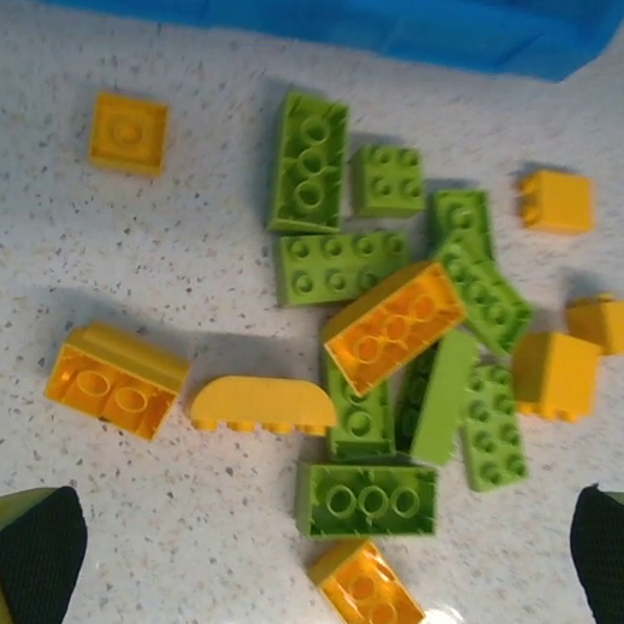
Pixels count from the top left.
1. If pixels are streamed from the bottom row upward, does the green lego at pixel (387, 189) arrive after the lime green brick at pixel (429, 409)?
Yes.
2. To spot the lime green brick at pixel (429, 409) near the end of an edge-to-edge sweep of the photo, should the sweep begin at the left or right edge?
Left.
